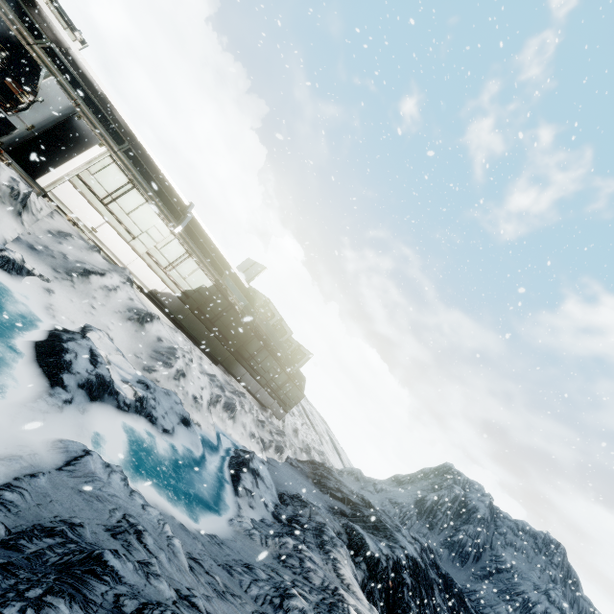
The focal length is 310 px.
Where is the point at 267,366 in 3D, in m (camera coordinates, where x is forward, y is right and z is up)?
(19.66, -2.55, -3.84)

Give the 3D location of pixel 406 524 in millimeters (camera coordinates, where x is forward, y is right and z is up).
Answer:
(26703, 8637, -18901)

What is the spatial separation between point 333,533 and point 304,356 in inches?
523

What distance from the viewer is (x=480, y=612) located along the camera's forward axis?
20312 millimetres

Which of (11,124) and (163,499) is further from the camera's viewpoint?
(11,124)

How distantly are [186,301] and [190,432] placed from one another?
7.96 m

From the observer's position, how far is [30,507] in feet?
10.1

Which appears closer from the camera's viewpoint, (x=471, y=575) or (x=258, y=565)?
(x=258, y=565)

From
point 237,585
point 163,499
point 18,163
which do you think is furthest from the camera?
point 18,163

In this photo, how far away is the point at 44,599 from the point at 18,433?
10.5 ft

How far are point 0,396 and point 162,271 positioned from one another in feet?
35.0

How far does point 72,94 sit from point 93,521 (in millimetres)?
14130

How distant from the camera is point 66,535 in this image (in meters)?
2.72

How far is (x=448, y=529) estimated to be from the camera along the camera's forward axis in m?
26.6

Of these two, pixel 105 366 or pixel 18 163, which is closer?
pixel 105 366

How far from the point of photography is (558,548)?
27094 mm

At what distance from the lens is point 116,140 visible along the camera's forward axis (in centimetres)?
1614

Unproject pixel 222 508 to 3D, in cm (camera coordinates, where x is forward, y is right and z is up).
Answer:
(757, -209, -498)

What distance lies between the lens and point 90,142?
11.6m

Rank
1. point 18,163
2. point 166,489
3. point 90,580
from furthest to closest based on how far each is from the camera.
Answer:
point 18,163
point 166,489
point 90,580

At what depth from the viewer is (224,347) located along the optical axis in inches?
690

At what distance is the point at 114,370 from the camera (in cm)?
733

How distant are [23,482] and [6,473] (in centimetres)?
20
